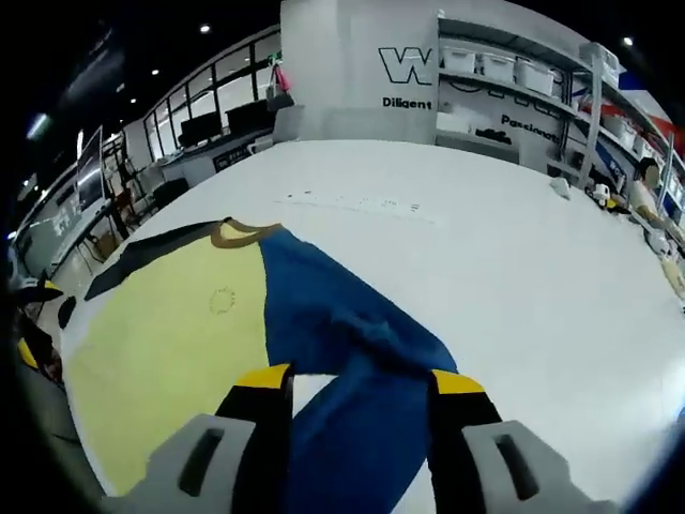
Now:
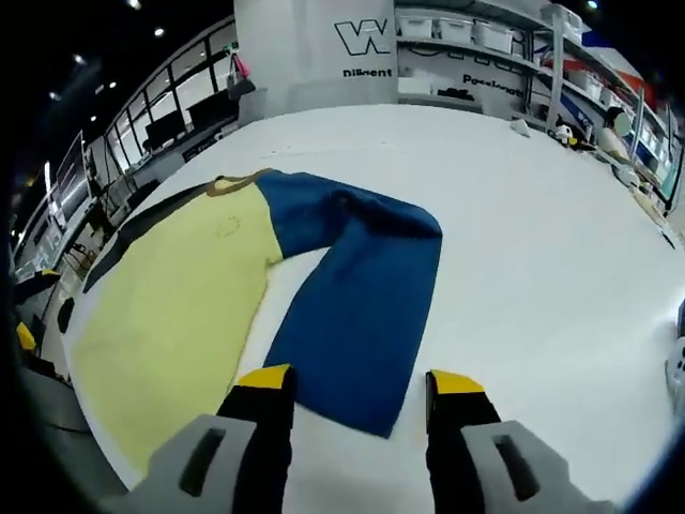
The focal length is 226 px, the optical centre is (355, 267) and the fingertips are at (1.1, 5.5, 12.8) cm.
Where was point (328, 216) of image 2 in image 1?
[327, 340]
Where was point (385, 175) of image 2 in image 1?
[409, 264]
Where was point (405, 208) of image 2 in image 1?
[420, 346]
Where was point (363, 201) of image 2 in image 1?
[369, 339]
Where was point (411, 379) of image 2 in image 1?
out of view
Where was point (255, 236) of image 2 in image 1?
[245, 331]
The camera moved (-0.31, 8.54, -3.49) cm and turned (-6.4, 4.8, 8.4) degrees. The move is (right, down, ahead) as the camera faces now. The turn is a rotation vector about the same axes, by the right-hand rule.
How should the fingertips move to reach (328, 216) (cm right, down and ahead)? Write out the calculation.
Same point in image 1: (327, 340)
Lens distortion: small
Corrected for the turn = (327, 340) rotated by (6.4, -4.8, -8.4) degrees = (318, 318)
Disparity in y = 318 − 216 = 102 px
Pixels from centre = 318 − 267 = 51 px
Depth = (focal length × move down − pixels from centre × move ahead) / disparity = (226 × 8.54 − 51 × (-3.49)) / 102 = (1930.04 − (-177.99)) / 102 = 2108.03 / 102 = 20.7 cm
Right of the camera ≈ -2.6 cm
Down from the camera ≈ -4.8 cm
Offset = (right, down, depth) − fingertips = (-2.6, -4.8, 20.7) − (1.1, 5.5, 12.8) = (-3.7, -10.3, 7.9) cm
Between the fingers? no
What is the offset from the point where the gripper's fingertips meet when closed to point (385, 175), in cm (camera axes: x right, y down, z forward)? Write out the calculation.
Same point in image 1: (409, 264)
Lens distortion: too large to triangulate
Estimated depth ≈ 28.2 cm
Right of the camera ≈ 4.0 cm
Down from the camera ≈ -12.4 cm
Offset = (right, down, depth) − fingertips = (4.0, -12.4, 28.2) − (1.1, 5.5, 12.8) = (2.9, -17.9, 15.4) cm
Between the fingers? no
